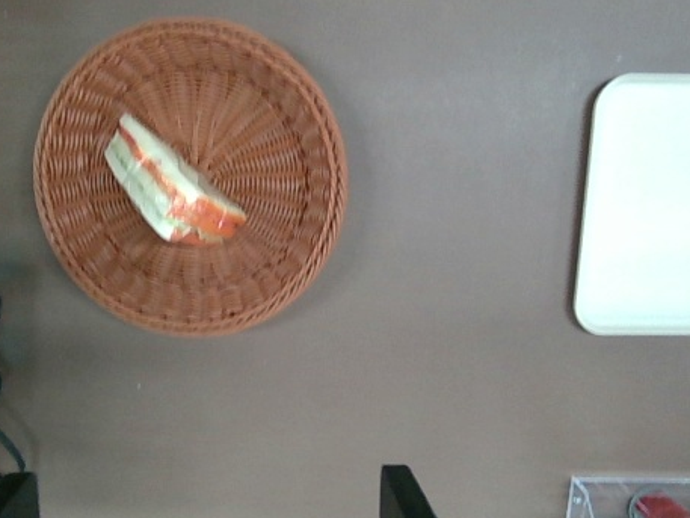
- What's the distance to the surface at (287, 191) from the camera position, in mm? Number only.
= 587
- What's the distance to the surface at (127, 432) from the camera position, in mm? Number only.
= 631
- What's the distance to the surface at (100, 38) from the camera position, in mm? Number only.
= 560
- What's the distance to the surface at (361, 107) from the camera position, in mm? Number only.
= 593
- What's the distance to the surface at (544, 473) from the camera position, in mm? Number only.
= 679
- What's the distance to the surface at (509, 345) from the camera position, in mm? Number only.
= 649
